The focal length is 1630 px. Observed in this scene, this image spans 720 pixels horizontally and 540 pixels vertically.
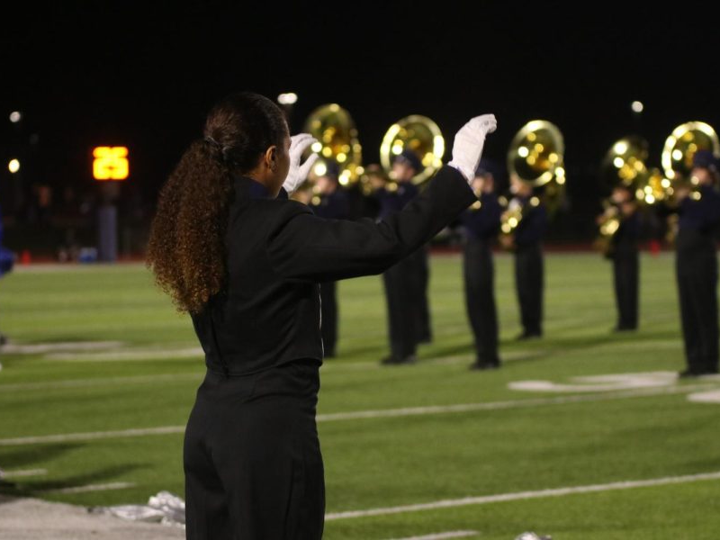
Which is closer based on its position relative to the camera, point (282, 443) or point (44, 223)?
point (282, 443)

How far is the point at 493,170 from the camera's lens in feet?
49.6

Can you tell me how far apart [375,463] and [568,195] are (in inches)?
1909

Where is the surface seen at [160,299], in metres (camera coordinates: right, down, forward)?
(-3.07, 0.45, 25.08)

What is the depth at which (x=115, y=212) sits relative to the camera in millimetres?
45092

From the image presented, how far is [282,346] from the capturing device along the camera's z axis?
3.46 meters

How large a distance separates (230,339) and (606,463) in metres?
5.08

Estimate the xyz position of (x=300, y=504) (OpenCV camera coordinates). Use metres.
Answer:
(-0.13, 0.49, 3.42)

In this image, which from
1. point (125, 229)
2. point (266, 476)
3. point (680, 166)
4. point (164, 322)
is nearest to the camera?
point (266, 476)

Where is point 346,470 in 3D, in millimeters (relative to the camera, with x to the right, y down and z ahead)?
(-65, 1000, 8140)

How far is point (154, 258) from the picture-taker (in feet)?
11.8

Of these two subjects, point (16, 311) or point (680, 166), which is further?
point (16, 311)

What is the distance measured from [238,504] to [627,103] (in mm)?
54820

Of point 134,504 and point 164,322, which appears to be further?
point 164,322

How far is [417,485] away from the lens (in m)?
7.67

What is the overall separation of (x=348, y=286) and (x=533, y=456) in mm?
19530

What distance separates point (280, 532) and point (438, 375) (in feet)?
31.4

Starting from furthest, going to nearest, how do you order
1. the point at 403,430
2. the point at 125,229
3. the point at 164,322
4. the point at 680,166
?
the point at 125,229, the point at 164,322, the point at 680,166, the point at 403,430

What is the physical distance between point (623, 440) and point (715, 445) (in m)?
0.53

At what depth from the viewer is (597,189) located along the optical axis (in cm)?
5732

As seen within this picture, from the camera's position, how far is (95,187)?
59.3m

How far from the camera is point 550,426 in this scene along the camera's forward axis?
9.66 meters

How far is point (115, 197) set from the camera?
52.1 m
